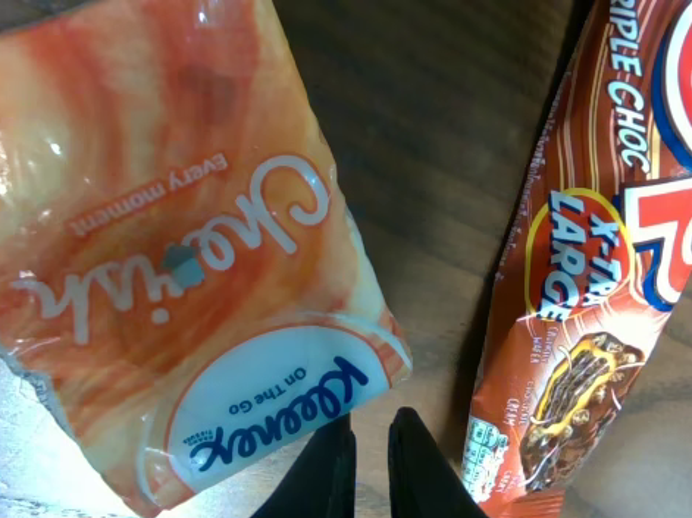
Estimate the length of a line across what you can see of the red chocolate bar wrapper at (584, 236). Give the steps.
Real span ≈ 3.9 cm
Opposite edges: (519, 209), (687, 279)
Span in pixels = √((687 - 519)² + (279 - 209)²) = 182 px
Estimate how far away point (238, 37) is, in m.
0.067
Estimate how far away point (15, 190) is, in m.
0.063
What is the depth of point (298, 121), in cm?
7.1
